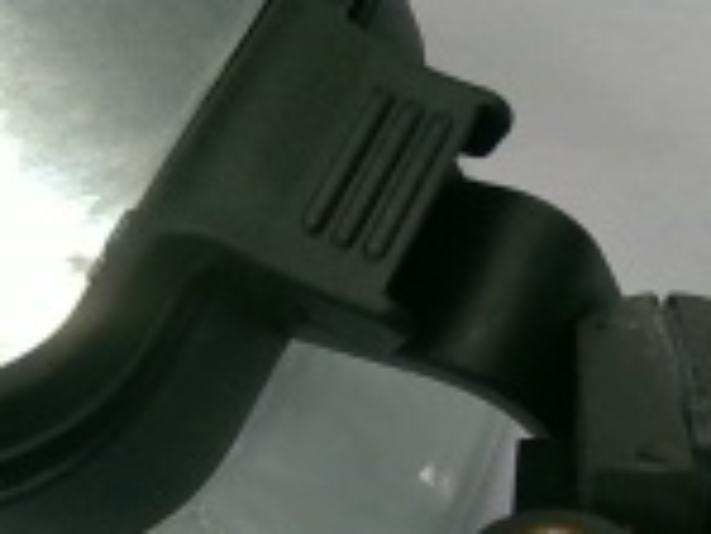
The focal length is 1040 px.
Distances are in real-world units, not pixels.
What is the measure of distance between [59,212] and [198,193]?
0.013 metres

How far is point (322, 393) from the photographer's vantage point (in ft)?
0.598

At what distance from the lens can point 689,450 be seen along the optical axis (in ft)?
0.244

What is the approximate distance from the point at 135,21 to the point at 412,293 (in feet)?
0.138

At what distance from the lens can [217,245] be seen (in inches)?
3.93

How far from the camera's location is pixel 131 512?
10.8 centimetres

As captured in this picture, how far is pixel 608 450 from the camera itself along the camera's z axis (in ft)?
0.246

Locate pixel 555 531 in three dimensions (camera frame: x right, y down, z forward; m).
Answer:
(0.014, 0.018, 0.069)

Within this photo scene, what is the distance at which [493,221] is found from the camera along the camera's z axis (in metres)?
0.089

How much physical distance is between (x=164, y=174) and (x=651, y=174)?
4.10 inches

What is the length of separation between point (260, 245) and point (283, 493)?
8.5 centimetres

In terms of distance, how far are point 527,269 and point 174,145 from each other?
37 mm

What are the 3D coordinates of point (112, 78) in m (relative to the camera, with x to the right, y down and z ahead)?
(-0.023, -0.018, 0.110)

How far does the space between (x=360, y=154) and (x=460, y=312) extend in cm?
2.2

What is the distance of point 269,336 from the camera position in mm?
112

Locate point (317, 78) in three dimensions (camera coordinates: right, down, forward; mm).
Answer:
(-3, -18, 105)

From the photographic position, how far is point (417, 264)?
9.2cm

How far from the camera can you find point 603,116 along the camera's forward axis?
191 millimetres
